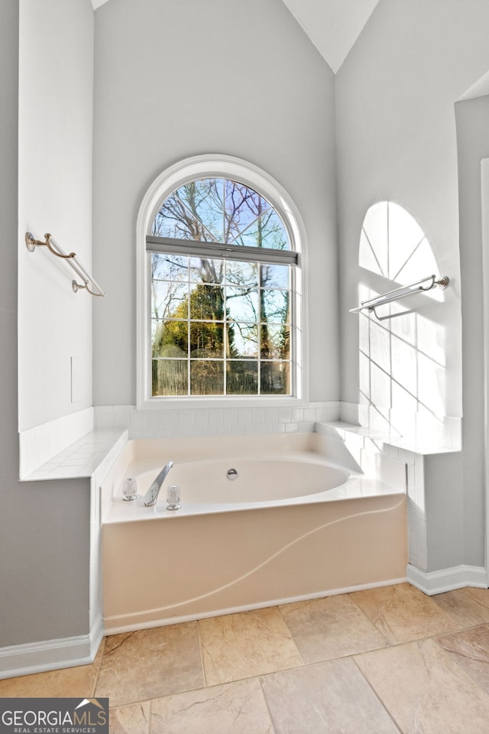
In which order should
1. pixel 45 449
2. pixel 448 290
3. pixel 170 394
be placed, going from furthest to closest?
pixel 170 394 → pixel 448 290 → pixel 45 449

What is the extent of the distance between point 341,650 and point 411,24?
297 centimetres

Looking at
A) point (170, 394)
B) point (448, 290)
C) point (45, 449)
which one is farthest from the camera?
point (170, 394)

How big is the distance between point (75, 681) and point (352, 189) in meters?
2.94

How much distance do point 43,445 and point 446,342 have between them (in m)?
1.82

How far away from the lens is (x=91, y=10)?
234 centimetres

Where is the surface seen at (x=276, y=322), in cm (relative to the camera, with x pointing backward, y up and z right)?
(-283, 34, 24)

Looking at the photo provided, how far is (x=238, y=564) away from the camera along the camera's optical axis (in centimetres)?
152

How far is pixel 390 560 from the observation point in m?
1.71

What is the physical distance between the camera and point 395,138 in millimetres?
2182

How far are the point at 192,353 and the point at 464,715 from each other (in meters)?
2.16

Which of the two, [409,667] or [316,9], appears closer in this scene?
[409,667]

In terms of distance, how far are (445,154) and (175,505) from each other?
6.69ft

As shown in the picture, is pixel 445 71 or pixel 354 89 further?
pixel 354 89

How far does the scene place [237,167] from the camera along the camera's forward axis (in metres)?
2.64

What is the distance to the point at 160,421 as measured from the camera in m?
2.44

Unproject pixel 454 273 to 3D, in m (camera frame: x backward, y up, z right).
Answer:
(-1.75, 0.44, 0.98)

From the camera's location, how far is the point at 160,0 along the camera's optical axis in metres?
2.50

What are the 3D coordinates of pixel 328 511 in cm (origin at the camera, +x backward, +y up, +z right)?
(-164, -63, 36)

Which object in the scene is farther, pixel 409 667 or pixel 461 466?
pixel 461 466

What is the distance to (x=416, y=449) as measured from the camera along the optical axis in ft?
5.69

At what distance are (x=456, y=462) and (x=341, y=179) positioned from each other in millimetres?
2109

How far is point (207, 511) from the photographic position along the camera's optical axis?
4.94 feet
